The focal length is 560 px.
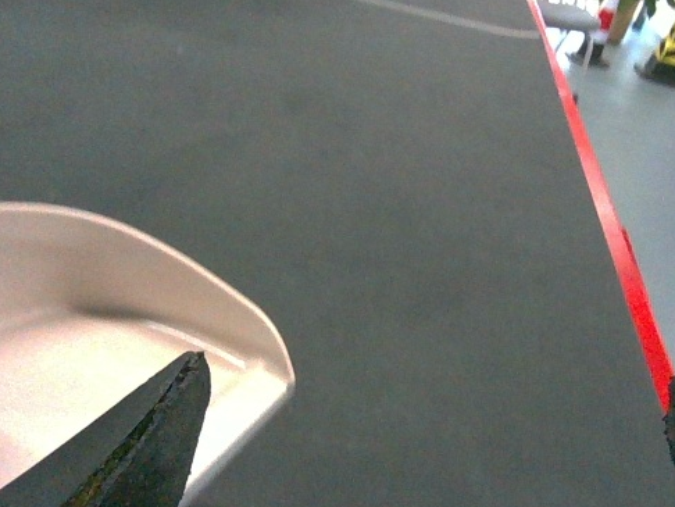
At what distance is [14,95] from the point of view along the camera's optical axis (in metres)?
0.733

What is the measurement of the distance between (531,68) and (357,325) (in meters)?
0.847

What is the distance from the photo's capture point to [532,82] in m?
1.066

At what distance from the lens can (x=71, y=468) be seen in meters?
0.074

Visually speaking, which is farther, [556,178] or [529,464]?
[556,178]

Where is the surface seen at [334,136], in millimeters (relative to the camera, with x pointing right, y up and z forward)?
(-4, 164, 783)

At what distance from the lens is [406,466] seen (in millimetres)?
409

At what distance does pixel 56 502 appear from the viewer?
6.8 centimetres

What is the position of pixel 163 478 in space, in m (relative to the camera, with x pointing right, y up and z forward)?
(-0.026, -0.034, 0.086)

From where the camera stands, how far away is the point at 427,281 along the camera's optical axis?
0.579 m

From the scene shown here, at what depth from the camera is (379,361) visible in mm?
485

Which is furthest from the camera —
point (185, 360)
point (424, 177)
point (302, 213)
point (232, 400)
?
point (424, 177)

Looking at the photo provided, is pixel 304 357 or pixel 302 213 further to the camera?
pixel 302 213

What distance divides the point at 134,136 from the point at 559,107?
2.390ft

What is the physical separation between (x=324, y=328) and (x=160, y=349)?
0.747ft

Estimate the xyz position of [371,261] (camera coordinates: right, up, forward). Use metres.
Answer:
(0.037, -0.009, 0.590)

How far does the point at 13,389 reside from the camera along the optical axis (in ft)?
0.888

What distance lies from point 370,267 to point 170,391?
498 mm

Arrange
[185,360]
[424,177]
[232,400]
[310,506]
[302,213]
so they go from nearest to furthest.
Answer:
[185,360] → [232,400] → [310,506] → [302,213] → [424,177]

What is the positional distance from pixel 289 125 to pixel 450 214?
0.267 m

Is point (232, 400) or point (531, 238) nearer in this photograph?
point (232, 400)

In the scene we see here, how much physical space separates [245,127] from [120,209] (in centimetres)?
23.2

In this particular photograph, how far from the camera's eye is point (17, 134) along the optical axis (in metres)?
0.667
